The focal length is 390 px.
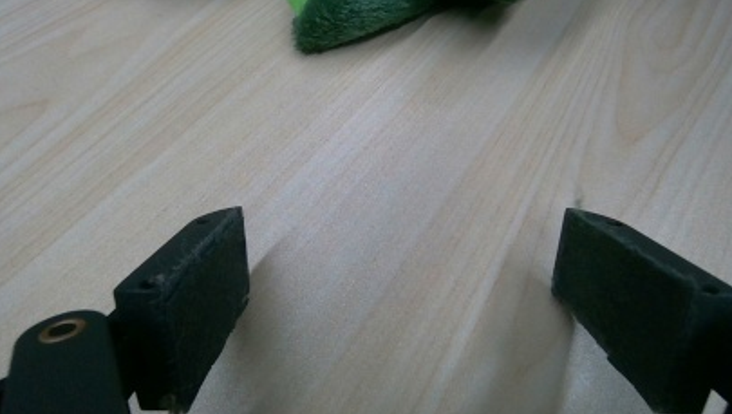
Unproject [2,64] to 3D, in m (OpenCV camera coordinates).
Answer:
(-0.132, -0.052, 0.142)

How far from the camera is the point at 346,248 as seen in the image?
4.29 inches

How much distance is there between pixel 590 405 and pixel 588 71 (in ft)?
0.36

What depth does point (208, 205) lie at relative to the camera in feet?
0.38

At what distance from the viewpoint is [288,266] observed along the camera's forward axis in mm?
107

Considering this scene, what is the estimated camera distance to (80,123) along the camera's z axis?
0.13 metres

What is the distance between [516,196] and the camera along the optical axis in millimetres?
116

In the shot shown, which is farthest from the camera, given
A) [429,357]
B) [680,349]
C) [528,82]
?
[528,82]

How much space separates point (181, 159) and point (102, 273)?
0.04 meters

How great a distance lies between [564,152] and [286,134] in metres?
0.09

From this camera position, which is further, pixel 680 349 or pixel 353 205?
pixel 353 205

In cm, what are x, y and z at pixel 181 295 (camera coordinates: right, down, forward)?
(-2.9, 1.4, 6.1)

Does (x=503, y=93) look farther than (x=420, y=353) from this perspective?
Yes

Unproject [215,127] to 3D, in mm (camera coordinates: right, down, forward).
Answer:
(-49, -26, 128)

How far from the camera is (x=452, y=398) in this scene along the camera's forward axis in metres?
0.09

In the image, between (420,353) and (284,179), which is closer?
(420,353)

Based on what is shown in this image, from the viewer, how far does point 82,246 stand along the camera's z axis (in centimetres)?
10.9

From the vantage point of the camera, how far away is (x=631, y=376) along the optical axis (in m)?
0.07

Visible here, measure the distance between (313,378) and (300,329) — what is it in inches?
0.47

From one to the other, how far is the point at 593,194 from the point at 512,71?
0.05m

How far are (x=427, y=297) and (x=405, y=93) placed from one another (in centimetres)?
7.1

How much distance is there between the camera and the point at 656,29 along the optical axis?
15.1cm

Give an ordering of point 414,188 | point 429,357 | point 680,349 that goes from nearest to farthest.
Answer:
point 680,349 → point 429,357 → point 414,188
